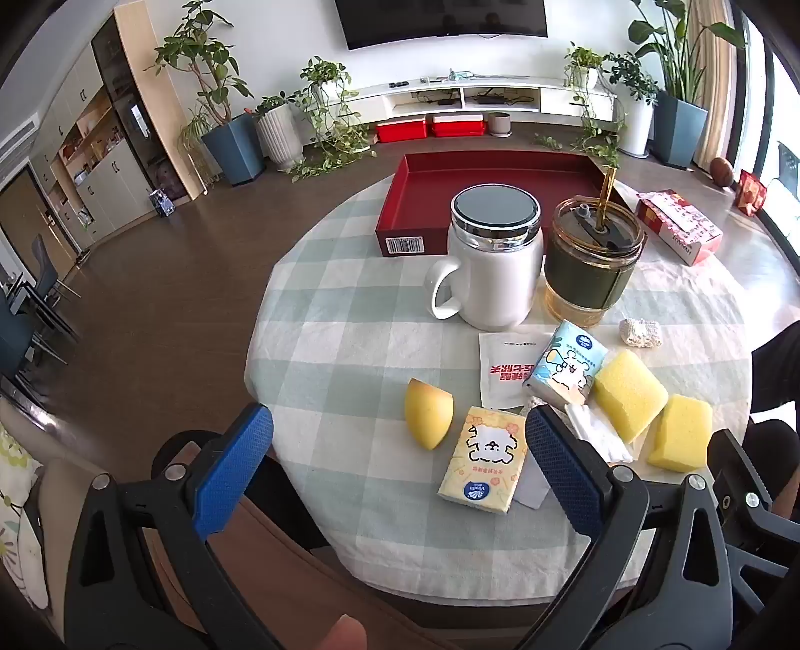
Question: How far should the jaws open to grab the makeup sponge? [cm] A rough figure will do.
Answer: It measures about 4 centimetres.

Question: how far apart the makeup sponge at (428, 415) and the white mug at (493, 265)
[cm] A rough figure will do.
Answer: That's roughly 13 centimetres.

